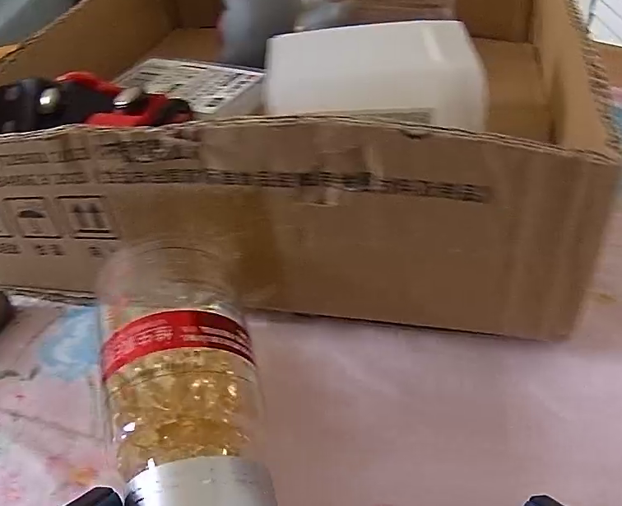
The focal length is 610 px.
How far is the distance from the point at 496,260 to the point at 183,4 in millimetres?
308

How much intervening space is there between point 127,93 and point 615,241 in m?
0.200

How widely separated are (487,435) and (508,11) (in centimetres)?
27.7

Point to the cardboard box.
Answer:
[262, 227]

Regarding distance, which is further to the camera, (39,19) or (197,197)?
(39,19)

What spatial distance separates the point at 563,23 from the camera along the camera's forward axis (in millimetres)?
249

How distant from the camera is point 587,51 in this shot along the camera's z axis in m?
0.197

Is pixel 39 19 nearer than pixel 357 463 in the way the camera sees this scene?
No

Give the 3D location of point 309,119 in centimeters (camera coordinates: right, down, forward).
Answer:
(0.0, -3.5, 15.8)

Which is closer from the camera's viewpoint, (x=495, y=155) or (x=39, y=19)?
(x=495, y=155)

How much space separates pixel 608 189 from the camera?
149mm

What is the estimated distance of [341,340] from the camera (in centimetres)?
20.6

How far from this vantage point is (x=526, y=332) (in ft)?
0.626

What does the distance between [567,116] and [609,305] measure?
0.252ft

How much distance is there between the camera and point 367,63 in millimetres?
231

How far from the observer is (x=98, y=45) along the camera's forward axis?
0.322 m

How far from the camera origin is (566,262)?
167mm

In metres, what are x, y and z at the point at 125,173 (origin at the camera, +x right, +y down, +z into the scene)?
(-0.056, -0.025, 0.180)
